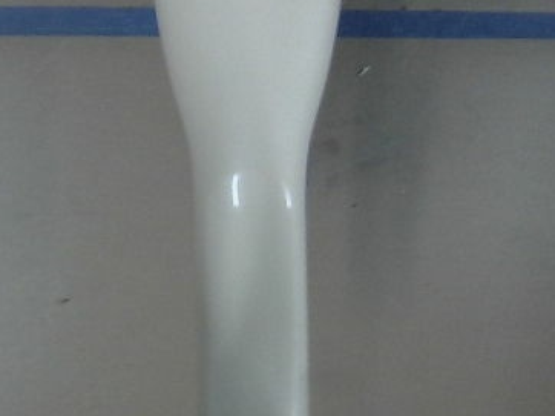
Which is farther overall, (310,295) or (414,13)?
(310,295)

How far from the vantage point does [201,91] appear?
0.137 m

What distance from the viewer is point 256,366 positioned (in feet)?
0.458

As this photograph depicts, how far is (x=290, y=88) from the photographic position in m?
0.138

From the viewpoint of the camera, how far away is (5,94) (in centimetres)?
24.3

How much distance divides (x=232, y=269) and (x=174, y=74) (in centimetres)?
4.1

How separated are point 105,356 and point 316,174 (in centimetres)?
11.4

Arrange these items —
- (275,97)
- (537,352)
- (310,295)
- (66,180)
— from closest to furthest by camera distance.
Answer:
(275,97)
(66,180)
(310,295)
(537,352)

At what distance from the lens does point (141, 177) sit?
0.866ft

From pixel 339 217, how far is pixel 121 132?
0.305ft

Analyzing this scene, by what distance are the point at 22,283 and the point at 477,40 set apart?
0.645ft

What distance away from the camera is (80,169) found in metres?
0.258

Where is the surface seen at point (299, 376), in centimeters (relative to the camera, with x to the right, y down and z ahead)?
(0.4, 3.4, 14.4)

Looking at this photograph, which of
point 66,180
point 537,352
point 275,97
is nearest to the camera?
point 275,97

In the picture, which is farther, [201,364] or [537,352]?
[537,352]

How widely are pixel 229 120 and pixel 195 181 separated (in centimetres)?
1.5

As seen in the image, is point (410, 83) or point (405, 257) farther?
point (405, 257)

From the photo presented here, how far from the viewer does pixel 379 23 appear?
265 millimetres

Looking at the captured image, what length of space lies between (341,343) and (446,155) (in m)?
0.090

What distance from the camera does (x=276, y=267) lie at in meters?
0.139

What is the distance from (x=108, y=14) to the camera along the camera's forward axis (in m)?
0.242

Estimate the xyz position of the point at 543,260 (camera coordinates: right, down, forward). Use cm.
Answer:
(11.3, 2.2, 31.6)

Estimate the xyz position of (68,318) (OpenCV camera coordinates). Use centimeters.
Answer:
(-8.4, 4.4, 27.7)
